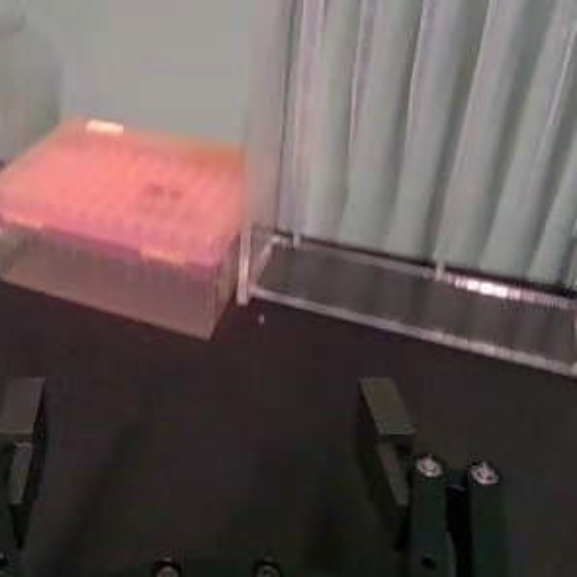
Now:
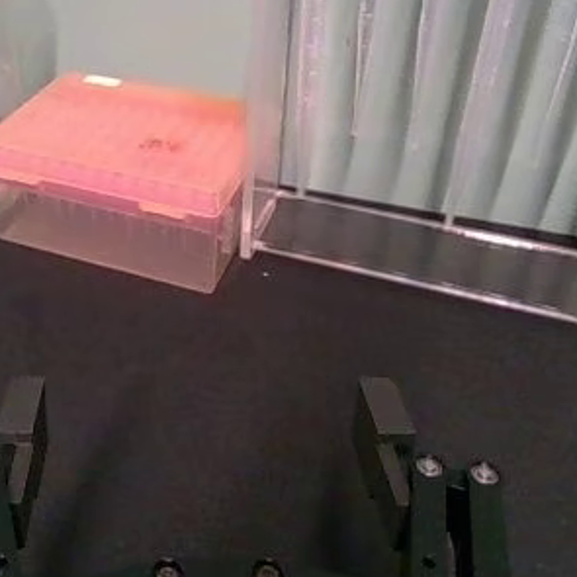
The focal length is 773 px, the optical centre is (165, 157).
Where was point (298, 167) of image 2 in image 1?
[294, 214]
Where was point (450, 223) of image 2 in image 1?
[442, 271]
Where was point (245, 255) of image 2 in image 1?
[241, 301]
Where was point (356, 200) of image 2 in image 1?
[351, 247]
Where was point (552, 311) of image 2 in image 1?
[539, 359]
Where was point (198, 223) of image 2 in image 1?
[197, 269]
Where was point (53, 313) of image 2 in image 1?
[55, 355]
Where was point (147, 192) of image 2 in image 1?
[148, 238]
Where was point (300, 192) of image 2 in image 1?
[296, 238]
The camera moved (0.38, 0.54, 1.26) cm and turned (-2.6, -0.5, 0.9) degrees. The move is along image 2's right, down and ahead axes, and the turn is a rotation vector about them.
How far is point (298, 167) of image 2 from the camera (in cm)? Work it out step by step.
Match in image 1: (294, 214)
Lens distortion: small
Corrected for the turn = (294, 214) rotated by (2.6, 0.5, -0.9) degrees = (301, 177)
Shift in y = 177 - 167 = 10 px
Pixels from centre = 177 - 157 = 20 px
Depth = (focal length * move down - pixels from centre * move ahead) / shift = (773 * 0.54 - 20 * 1.26) / 10 = (417.42 - 25.2) / 10 = 392.22 / 10 = 39.2 cm
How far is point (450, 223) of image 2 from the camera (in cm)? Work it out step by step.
Match in image 1: (442, 271)
Lens distortion: small
Corrected for the turn = (442, 271) rotated by (2.6, 0.5, -0.9) degrees = (450, 231)
Shift in y = 231 - 223 = 8 px, too small to triangulate
Depth by eye ≈ 37.2 cm
